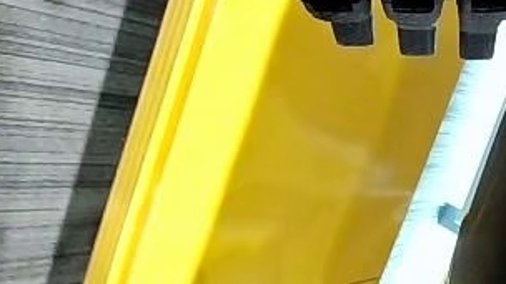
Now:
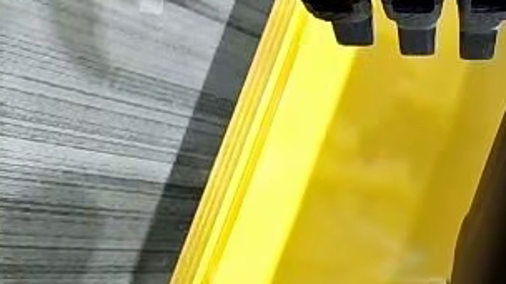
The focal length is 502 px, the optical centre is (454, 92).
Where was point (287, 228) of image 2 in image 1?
[238, 141]
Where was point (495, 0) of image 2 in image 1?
on the gripper
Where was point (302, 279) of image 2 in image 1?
[257, 194]
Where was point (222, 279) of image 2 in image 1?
[168, 195]
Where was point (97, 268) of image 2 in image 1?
[25, 184]
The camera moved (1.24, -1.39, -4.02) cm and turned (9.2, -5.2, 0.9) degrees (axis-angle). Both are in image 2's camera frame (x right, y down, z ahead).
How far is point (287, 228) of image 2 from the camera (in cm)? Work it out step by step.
In image 1: (238, 141)
Lens distortion: small
Corrected for the turn = (238, 141) rotated by (-9.2, 5.2, -0.9) degrees = (286, 224)
Disparity in y = 224 - 228 = -4 px, too small to triangulate
Depth by eye ~ 58.0 cm
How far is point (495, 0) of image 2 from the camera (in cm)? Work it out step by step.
In image 1: it moves with the camera, so can't triangulate
Depth by eye ~ 15.1 cm
